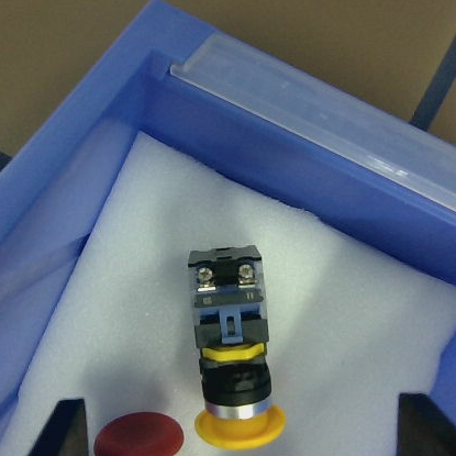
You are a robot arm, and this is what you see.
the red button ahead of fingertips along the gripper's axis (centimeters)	4.9
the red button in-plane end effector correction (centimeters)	3.9 left, 4.0 down
